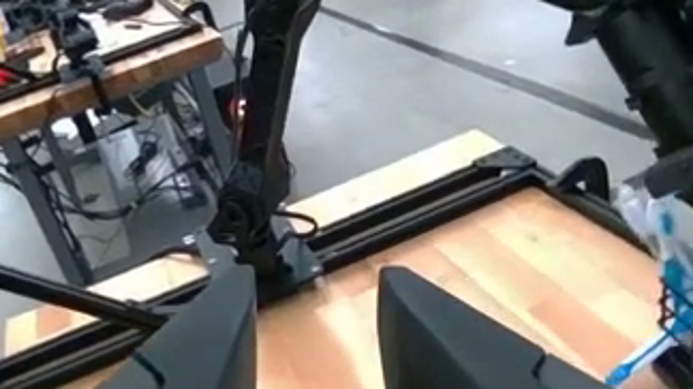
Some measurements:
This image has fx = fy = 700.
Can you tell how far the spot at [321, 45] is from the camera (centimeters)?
Roughly 432.9 cm from the viewpoint.
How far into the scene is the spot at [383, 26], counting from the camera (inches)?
The depth is 171.8 in.
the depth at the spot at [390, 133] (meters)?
It's roughly 3.077 m from the lens.
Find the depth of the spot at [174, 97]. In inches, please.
Roughly 116.0 in.
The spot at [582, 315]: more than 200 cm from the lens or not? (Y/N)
N
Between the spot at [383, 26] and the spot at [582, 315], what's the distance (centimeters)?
Approximately 383.9 cm.
